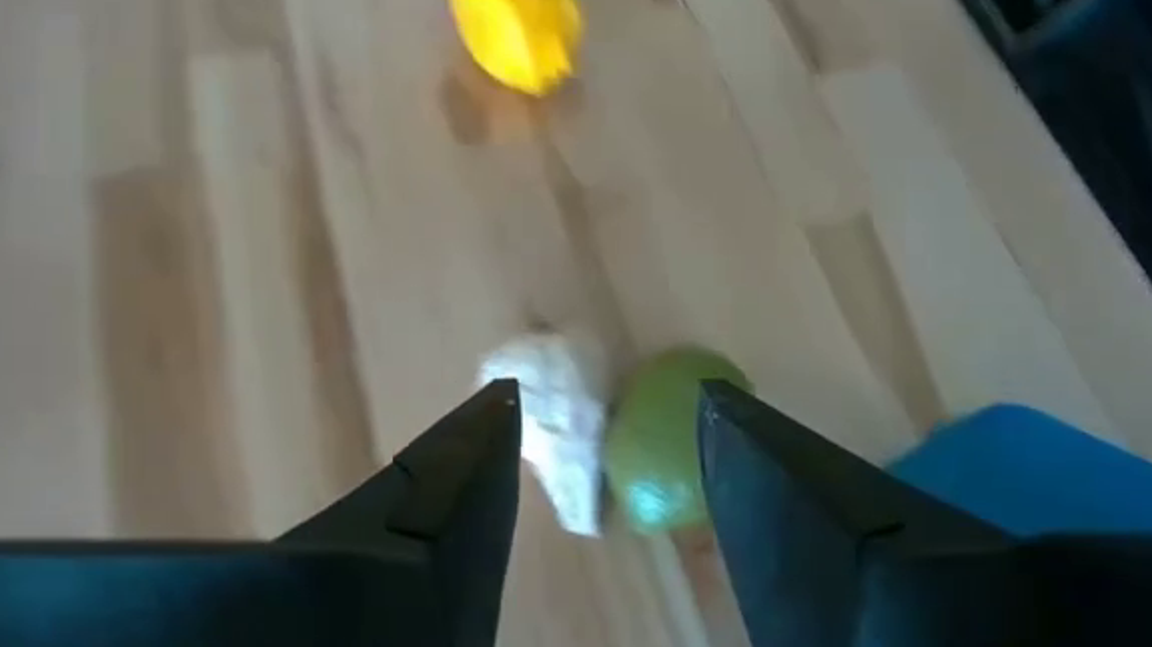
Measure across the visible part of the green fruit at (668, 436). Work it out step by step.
Actual size ≈ 6.0 cm
Edges: (638, 529), (697, 348)
Apparent size = sqrt((697 - 638)^2 + (529 - 348)^2) = 190 px
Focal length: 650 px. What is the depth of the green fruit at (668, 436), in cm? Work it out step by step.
Distance = focal length * actual size / apparent size = 650 * 6.0 / 190 = 20.5 cm
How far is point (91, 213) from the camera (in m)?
0.249
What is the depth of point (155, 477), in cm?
21.6
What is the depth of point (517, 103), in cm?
27.9
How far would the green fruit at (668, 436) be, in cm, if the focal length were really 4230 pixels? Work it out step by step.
Distance = focal length * actual size / apparent size = 4230 * 6.0 / 190 = 133.6 cm
